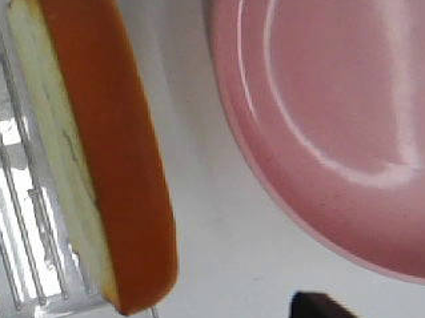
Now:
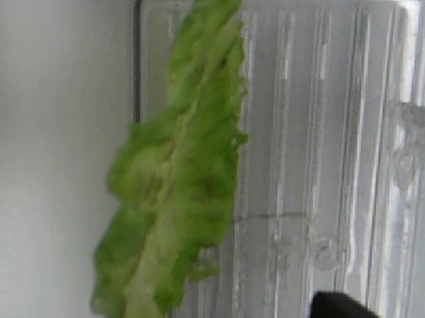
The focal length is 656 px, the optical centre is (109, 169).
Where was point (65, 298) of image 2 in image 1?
out of view
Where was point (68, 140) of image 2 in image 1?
out of view
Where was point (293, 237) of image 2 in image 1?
out of view
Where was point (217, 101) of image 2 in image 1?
out of view
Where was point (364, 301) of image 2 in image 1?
out of view
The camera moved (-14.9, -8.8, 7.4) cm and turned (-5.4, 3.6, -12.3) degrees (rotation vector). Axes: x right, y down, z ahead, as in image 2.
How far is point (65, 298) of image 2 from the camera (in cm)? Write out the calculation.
Same point in image 1: out of view, so can't triangulate
Depth by eye ~ 21.4 cm
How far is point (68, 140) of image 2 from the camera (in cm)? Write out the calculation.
Same point in image 1: out of view, so can't triangulate
Depth by eye ~ 20.1 cm
